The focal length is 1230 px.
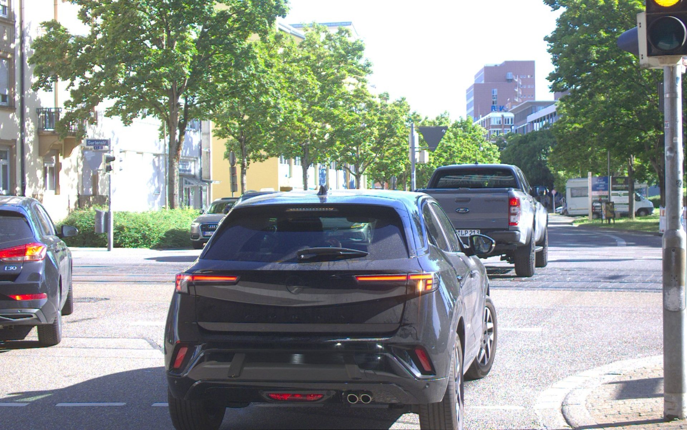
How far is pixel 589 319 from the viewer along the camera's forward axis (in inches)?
541

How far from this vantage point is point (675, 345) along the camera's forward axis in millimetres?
11844

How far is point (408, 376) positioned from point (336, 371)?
39cm

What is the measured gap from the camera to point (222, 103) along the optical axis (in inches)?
1886

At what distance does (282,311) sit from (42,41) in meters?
45.1

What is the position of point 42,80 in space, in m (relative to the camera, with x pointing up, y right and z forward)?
(5.23, -12.11, 49.69)

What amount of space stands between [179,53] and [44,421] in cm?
3597

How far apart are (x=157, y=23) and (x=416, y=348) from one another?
1414 inches

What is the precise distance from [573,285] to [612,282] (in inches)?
43.8

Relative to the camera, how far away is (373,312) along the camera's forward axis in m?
6.86

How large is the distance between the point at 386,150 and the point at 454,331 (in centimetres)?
7288

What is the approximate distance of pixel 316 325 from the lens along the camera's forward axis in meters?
6.73

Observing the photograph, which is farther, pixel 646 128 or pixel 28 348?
pixel 646 128

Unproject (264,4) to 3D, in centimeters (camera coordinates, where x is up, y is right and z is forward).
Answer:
(751, -283, 4501)

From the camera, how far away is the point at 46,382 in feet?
32.8

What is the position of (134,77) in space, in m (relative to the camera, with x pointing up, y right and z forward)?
(4.50, -7.04, 41.75)

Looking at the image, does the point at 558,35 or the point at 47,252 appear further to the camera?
the point at 558,35

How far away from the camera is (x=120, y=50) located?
141ft

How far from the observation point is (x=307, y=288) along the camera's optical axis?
6760 millimetres

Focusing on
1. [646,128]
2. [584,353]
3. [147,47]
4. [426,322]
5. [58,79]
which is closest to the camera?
[426,322]

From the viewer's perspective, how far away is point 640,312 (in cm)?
1430

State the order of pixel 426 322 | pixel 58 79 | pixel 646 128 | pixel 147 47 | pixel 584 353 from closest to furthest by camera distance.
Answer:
1. pixel 426 322
2. pixel 584 353
3. pixel 58 79
4. pixel 147 47
5. pixel 646 128

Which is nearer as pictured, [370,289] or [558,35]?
[370,289]
